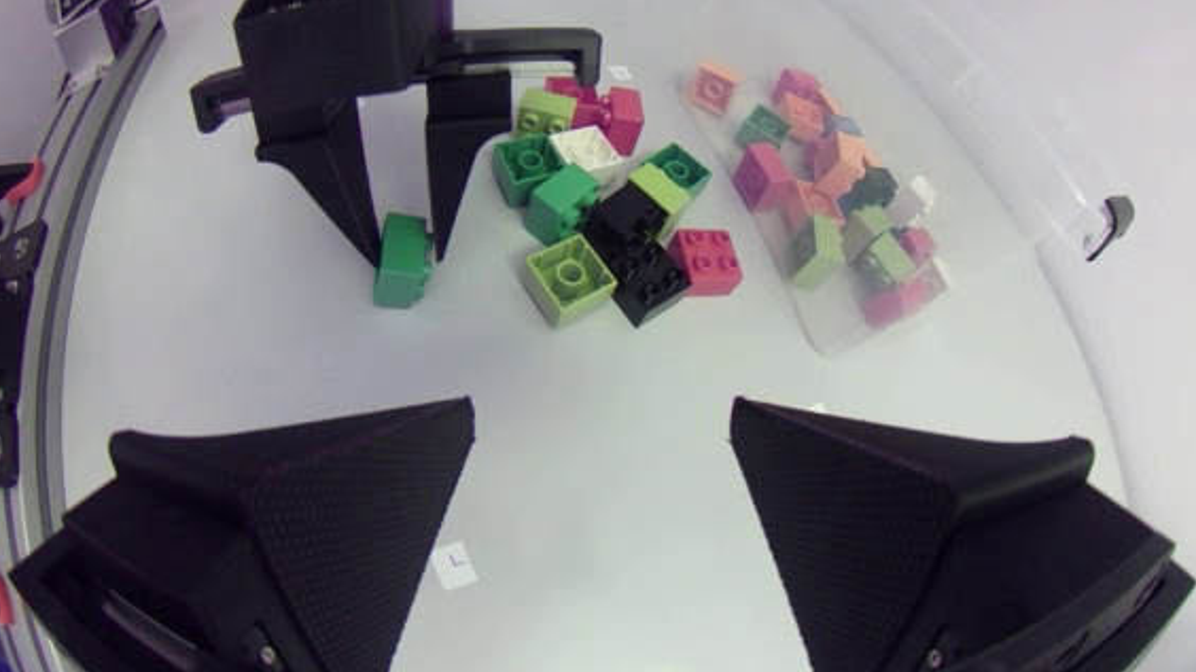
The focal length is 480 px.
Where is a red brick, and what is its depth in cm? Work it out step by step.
Location: (707, 263)
Edges: (704, 230), (704, 295)
Size in the image = 295 − 230 = 65 px
True size ≈ 3.5 cm
Distance = focal length × true size / size in the image = 480 × 3.5 / 65 = 25.8 cm
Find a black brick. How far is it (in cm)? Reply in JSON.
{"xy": [639, 249], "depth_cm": 24.0}
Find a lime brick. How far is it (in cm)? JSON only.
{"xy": [567, 276], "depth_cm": 23.0}
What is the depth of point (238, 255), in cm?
20.4
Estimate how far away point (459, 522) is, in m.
0.17
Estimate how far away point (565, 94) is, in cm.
29.0
